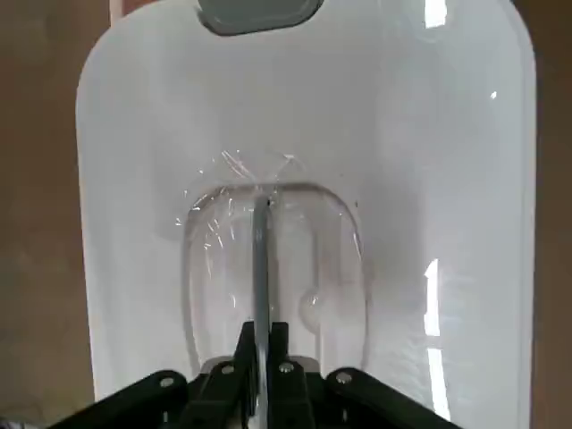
Distance of point <416, 277> from the lens? Use metres. A rough figure will do.
Answer: 0.17 m.
Tell me how far into the scene point <405, 253> sits, measured from the camera. Use metres. A rough figure will do.
Answer: 0.17 m.
How far does the camera sit from point <501, 143>? Use metres. A rough figure will do.
Answer: 0.16 m.
Need depth of point <382, 309> from the camera. Use metres. A rough figure will do.
Answer: 0.17 m.
